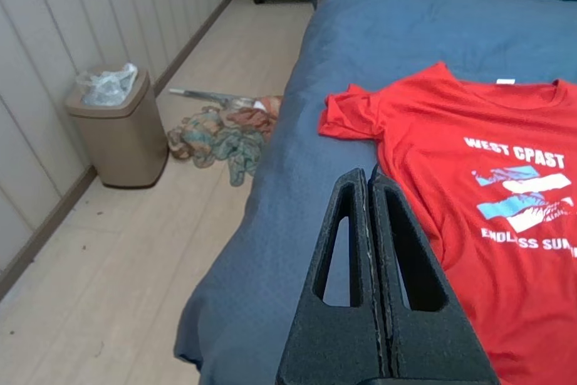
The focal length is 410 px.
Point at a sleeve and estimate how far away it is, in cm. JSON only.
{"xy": [350, 116], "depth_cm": 52.3}
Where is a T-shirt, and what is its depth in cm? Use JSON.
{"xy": [545, 171], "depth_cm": 51.7}
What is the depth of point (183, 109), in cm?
139.9
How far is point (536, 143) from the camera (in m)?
0.55
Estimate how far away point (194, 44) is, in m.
1.69
